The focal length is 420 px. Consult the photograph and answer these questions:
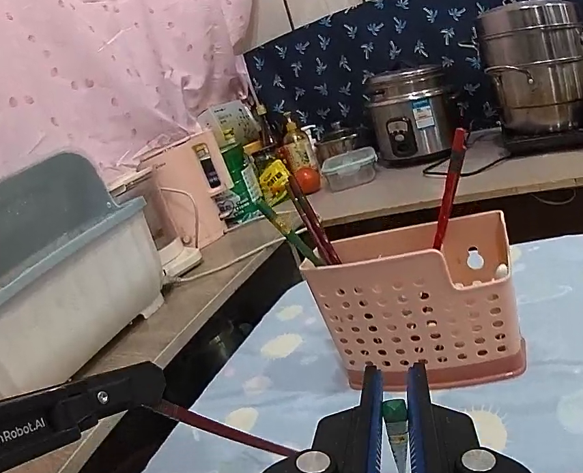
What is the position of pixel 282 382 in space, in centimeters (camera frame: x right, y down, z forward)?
(-1.5, 17.2, 48.8)

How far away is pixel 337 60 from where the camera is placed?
1.35 metres

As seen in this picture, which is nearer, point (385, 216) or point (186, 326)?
point (186, 326)

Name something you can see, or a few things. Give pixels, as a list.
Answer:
- green chopstick [395,421]

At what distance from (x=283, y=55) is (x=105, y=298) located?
3.721ft

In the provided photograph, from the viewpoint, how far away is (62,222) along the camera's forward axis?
75.3cm

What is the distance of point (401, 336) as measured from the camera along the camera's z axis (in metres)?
0.37

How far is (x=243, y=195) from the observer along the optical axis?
43.41 inches

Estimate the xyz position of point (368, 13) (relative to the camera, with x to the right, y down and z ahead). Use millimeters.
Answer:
(211, -734, 1232)

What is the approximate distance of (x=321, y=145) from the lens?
1342mm

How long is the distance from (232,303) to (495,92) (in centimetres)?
78.7

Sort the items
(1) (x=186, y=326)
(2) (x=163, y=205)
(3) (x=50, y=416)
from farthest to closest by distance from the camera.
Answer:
(2) (x=163, y=205)
(1) (x=186, y=326)
(3) (x=50, y=416)

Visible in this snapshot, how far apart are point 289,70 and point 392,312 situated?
4.184 ft

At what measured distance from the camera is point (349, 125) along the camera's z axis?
1.48 meters

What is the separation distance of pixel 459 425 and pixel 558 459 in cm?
24.8

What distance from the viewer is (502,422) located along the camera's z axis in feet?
0.96

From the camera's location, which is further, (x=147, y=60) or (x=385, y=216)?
(x=147, y=60)

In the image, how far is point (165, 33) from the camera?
1.17 meters
